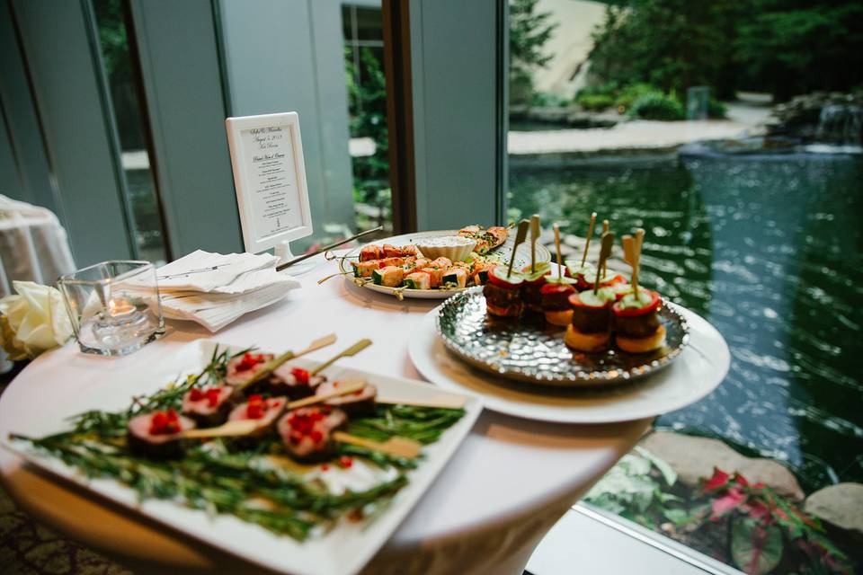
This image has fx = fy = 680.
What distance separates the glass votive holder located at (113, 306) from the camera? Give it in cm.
approximately 67.9 centimeters
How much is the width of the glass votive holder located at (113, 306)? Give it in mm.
approximately 97 millimeters
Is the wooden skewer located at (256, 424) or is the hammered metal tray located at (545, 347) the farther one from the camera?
the hammered metal tray
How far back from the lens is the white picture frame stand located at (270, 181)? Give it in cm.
approximately 91.2 centimeters
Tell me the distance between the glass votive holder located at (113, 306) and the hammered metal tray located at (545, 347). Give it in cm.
approximately 42.5 centimeters
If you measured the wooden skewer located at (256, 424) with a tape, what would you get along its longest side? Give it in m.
approximately 0.130 meters
